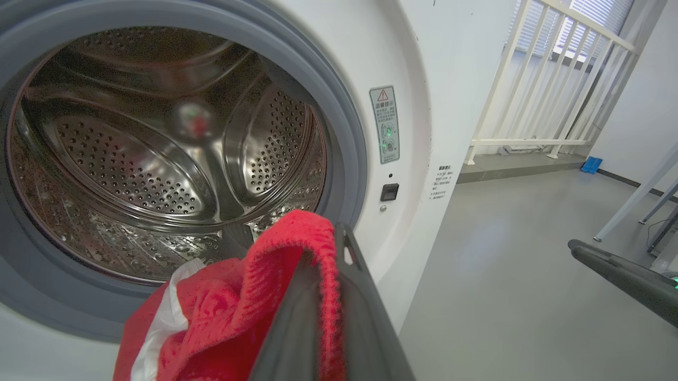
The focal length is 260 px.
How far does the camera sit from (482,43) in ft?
0.804

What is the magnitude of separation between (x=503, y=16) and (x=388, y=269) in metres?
0.309

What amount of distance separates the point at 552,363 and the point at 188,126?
39.06 inches

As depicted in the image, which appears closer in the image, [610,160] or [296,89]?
[296,89]

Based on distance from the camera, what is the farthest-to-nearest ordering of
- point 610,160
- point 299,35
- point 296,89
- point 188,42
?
point 610,160, point 188,42, point 296,89, point 299,35

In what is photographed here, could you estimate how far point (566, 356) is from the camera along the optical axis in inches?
24.56

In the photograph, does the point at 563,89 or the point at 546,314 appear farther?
the point at 563,89

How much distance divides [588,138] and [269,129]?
2.415m

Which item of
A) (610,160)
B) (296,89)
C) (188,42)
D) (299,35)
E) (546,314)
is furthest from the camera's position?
(610,160)

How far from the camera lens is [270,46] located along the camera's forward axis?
0.178m

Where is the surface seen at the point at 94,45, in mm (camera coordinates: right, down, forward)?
(-372, -211, 371)

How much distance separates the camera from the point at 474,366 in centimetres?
58.1

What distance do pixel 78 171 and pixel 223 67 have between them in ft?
1.050

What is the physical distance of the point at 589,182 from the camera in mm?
1714

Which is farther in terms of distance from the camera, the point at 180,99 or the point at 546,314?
the point at 546,314

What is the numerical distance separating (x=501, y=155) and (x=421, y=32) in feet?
5.660

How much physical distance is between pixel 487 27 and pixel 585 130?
226.2cm

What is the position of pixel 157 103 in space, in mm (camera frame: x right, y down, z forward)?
(-316, -139, 443)

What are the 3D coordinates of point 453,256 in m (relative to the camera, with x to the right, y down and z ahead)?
(0.414, 0.266, 0.923)

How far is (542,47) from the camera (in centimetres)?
130.9

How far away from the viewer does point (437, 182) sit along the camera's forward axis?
0.309 m

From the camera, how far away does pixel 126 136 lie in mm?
455

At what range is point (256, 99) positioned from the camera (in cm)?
50.0
